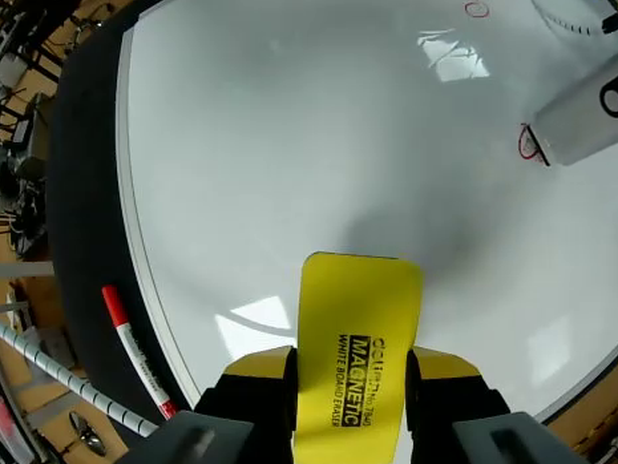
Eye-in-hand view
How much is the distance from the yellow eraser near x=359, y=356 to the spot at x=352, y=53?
~21.5 centimetres.
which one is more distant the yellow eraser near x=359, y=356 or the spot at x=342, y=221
The spot at x=342, y=221.
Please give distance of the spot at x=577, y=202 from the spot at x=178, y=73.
~38.7 centimetres.
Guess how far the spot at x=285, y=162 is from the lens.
~19.3 centimetres.
